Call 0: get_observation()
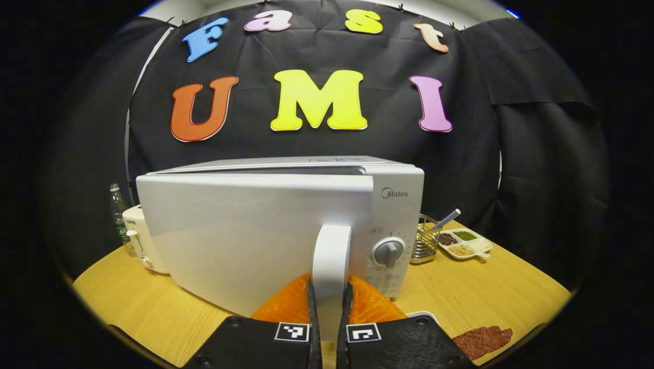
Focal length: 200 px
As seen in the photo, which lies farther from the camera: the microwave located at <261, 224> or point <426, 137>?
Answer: point <426, 137>
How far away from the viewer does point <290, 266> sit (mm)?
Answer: roughly 142mm
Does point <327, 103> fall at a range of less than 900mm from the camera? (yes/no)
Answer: yes
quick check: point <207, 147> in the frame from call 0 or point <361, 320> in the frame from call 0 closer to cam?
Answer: point <361, 320> in the frame from call 0
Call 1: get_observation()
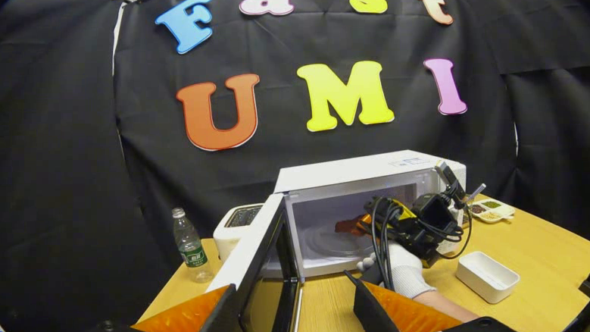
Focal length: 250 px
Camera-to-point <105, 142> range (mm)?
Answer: roughly 621mm
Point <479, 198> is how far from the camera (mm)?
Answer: roughly 670mm
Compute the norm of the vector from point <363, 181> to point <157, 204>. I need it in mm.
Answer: roughly 716mm
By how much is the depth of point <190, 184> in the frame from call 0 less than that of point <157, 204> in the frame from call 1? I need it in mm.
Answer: 614mm
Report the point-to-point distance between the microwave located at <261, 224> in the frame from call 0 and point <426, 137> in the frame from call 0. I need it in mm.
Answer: roughly 704mm
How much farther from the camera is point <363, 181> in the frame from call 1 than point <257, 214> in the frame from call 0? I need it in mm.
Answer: 278mm
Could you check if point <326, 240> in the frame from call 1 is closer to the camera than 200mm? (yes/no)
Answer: no
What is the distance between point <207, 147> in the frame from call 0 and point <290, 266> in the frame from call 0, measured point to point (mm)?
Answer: roughly 617mm
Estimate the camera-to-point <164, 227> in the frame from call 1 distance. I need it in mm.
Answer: roughly 767mm
